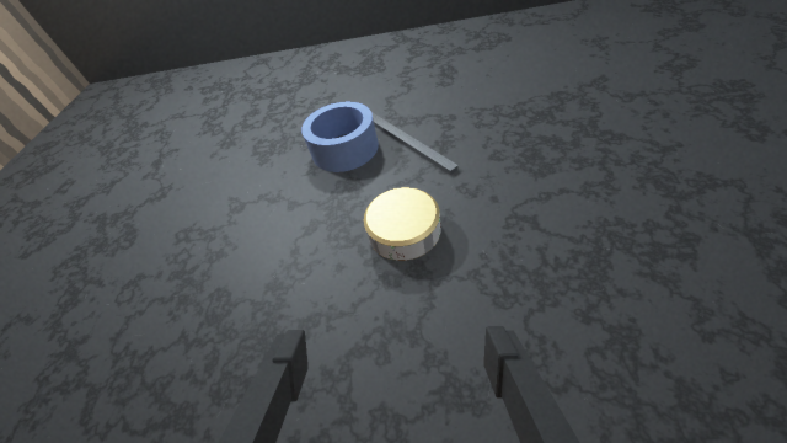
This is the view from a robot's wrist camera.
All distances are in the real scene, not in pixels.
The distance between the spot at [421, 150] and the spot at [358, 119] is 11.1 cm.
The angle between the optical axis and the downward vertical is 41°.
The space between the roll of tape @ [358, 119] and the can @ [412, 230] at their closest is 9.8 cm.
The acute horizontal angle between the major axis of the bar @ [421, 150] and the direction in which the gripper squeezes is 52°.
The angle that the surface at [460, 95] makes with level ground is 0°.
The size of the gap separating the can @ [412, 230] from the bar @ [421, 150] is 6.6 cm.
